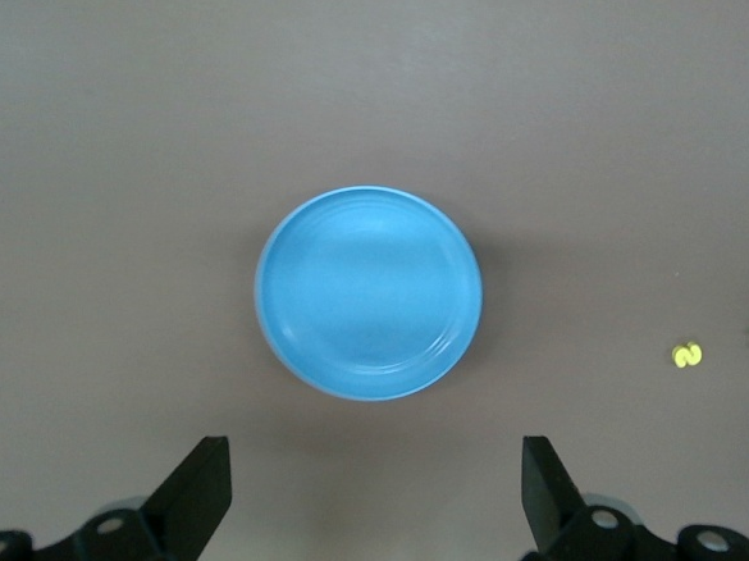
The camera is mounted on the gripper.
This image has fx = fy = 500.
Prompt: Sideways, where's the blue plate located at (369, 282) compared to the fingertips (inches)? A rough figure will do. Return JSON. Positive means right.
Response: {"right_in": -1}

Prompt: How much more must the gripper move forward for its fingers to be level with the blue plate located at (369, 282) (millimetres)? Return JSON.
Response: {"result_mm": 289}

